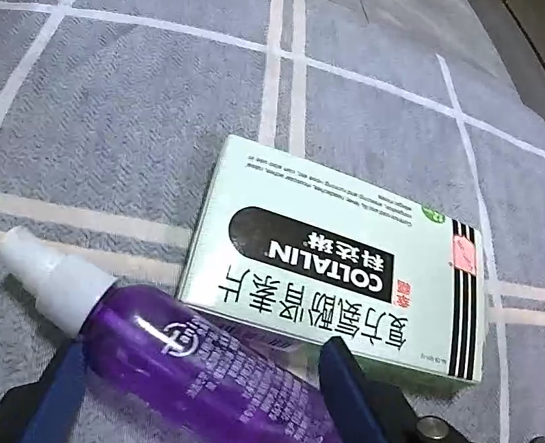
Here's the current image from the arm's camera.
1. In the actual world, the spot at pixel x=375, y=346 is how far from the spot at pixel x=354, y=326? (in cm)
1.1 cm
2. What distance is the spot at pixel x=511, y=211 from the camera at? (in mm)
233 mm
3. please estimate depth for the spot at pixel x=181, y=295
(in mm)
125 mm
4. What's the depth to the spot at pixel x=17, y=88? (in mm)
150 mm
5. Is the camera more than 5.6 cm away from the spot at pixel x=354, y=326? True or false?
true
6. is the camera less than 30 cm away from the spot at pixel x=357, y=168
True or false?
true
